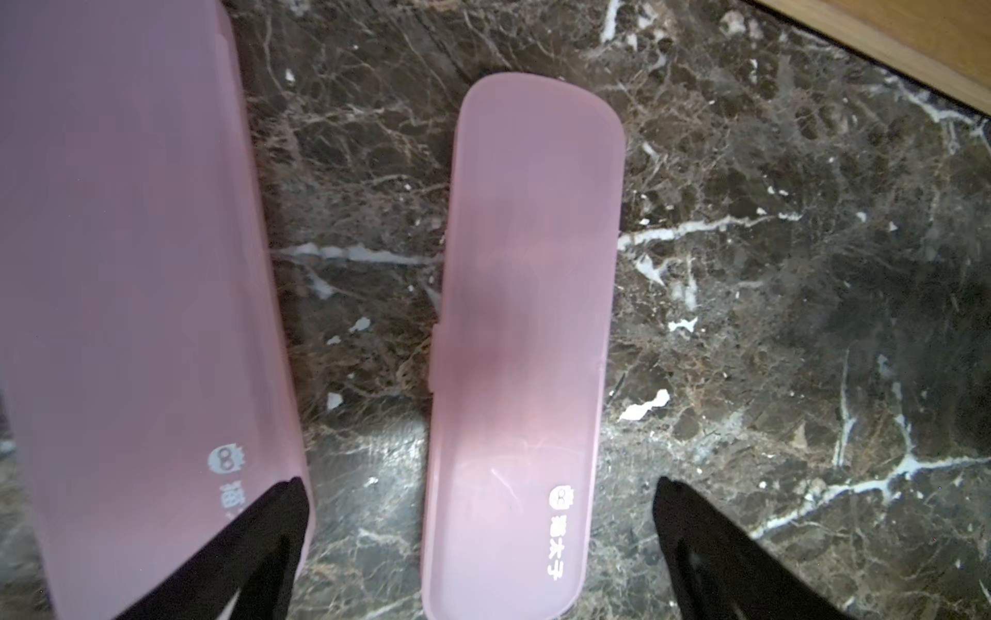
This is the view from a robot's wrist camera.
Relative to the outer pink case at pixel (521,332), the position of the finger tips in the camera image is lower.
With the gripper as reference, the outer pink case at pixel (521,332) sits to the right.
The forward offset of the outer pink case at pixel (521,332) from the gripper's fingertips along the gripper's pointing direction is 7.2 centimetres.
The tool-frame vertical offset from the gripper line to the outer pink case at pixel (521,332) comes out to 0.5 centimetres up.
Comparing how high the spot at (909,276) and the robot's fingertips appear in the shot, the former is higher.
